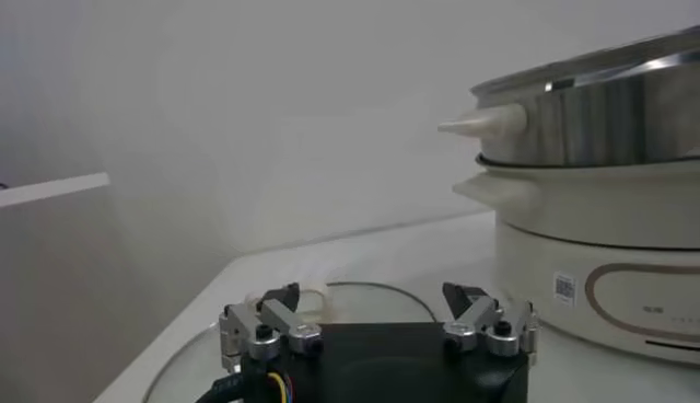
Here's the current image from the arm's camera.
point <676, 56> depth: 20 centimeters
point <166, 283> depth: 76 centimeters
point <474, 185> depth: 33 centimeters
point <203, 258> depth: 75 centimeters
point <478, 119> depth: 29 centimeters
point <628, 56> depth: 21 centimeters
